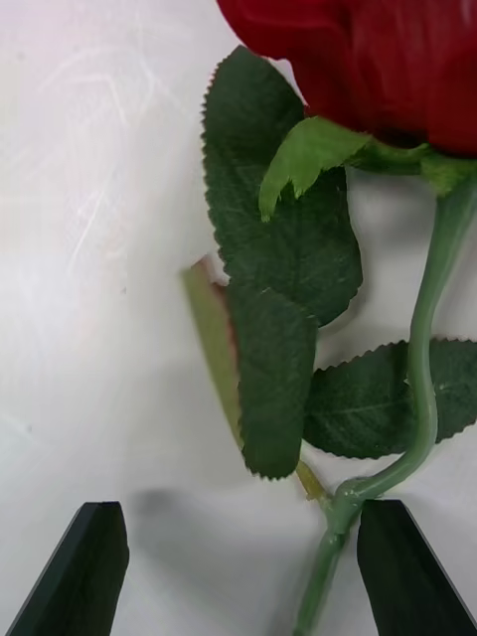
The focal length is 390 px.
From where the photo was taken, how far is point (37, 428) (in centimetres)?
11.7

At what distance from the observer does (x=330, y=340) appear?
0.104 metres

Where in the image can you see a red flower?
(378, 70)

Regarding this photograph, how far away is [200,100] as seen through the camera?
10.4 cm

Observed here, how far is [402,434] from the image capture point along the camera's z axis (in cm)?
10.1

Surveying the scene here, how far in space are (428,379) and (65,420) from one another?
0.333 feet

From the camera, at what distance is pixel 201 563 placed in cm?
11.2

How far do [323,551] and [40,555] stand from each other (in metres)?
0.087

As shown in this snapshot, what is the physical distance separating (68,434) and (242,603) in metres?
0.071

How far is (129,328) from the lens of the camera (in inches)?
4.36

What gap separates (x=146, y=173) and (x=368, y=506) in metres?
0.106

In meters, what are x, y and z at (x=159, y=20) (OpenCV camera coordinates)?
(-0.020, -0.080, 0.104)

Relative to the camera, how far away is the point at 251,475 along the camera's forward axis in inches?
4.27

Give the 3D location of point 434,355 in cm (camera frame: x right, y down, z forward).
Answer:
(5.1, 0.9, 9.8)

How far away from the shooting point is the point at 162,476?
11.2 cm

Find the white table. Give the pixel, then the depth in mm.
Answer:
[88,247], 111 mm
